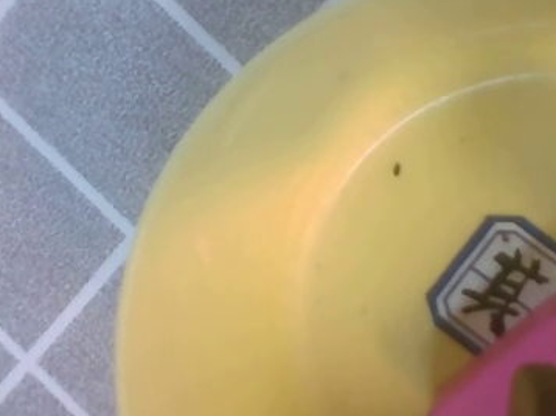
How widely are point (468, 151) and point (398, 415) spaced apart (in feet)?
0.168

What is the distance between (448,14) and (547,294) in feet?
0.189

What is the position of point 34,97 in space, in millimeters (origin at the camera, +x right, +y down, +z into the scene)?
(-47, -22, 188)

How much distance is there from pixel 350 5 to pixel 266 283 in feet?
0.207

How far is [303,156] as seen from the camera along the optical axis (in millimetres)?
155

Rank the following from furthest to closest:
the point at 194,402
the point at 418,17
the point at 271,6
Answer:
the point at 271,6 → the point at 194,402 → the point at 418,17

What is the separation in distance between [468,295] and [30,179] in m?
0.090

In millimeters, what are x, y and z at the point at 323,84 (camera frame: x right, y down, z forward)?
(7, -18, 138)

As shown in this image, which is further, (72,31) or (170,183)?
(72,31)

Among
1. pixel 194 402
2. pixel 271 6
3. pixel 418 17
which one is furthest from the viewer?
pixel 271 6

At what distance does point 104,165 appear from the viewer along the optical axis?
0.609 feet

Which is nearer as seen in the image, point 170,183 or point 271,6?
point 170,183

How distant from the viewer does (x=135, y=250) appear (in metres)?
0.133

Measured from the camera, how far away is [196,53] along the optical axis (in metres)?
0.176

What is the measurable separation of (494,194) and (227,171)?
0.050 metres

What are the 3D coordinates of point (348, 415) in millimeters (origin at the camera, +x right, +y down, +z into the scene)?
(13, 39, 174)

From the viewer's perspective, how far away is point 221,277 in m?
0.152

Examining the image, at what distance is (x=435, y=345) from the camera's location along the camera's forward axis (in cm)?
16.8

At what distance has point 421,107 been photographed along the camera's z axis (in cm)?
15.8

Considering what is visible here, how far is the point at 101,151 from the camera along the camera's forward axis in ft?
0.608

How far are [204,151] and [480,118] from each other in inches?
2.06

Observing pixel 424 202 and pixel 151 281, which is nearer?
pixel 151 281

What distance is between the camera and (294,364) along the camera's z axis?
173mm
